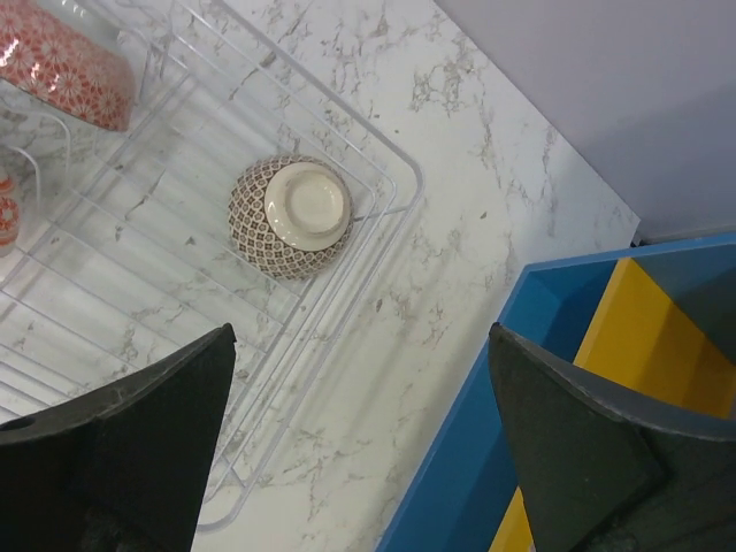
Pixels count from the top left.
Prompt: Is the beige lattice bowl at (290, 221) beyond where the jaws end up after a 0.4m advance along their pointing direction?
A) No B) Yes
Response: A

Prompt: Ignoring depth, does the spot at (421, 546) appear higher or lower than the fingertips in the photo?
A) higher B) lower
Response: B

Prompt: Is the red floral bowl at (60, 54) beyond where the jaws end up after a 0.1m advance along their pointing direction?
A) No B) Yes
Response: B

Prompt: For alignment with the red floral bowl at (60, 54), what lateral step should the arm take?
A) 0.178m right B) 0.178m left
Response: B

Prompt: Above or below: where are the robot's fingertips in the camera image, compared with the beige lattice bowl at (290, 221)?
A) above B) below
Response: B

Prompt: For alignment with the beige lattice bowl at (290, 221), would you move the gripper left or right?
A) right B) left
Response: B

